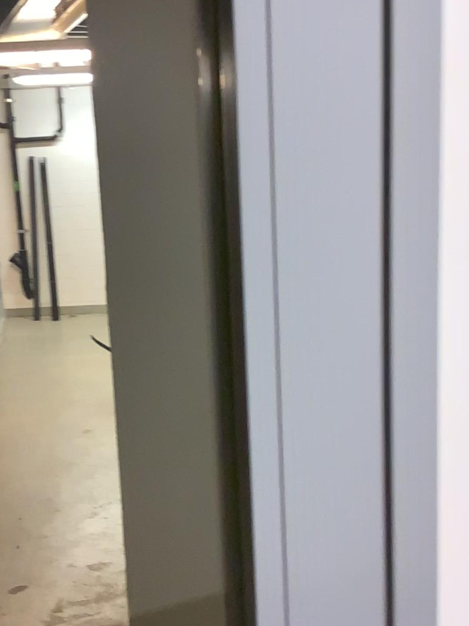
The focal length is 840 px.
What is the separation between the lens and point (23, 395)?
2.65 m

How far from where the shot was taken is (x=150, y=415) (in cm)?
114

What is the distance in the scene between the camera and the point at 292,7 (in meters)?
0.47

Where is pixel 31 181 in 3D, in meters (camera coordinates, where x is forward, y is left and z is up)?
(2.56, 0.62, 0.40)

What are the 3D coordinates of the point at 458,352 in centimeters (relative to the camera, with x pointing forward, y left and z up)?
(56, -15, -3)

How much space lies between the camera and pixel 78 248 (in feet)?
8.76

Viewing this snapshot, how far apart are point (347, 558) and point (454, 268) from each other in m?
0.20

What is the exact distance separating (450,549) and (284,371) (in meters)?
0.19

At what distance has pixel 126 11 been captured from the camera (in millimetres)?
1032

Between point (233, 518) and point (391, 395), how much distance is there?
129mm

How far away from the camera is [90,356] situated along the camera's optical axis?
2717 mm

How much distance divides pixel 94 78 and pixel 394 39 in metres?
0.80

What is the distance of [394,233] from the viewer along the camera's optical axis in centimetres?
52

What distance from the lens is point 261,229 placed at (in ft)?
1.58

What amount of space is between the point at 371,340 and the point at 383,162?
0.11 meters

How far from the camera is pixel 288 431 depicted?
0.52 metres

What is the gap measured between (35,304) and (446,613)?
2.19 metres

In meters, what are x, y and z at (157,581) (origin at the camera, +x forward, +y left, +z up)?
(1.21, 0.11, -0.39)
